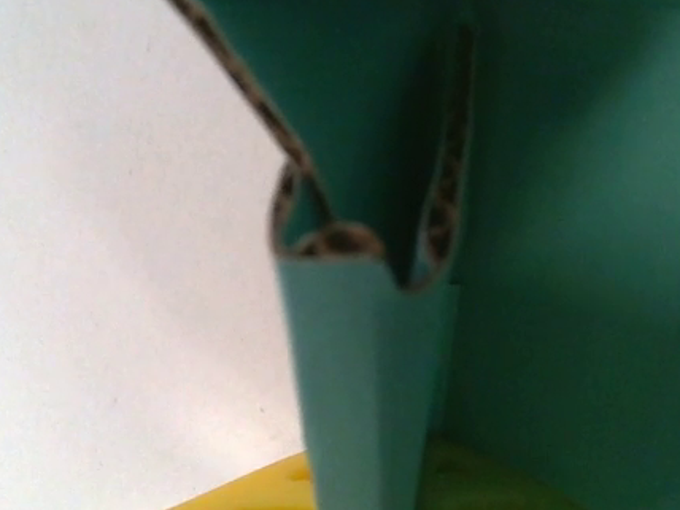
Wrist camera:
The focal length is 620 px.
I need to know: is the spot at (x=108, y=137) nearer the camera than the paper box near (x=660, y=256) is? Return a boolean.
false
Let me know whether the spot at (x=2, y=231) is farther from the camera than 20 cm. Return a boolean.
false
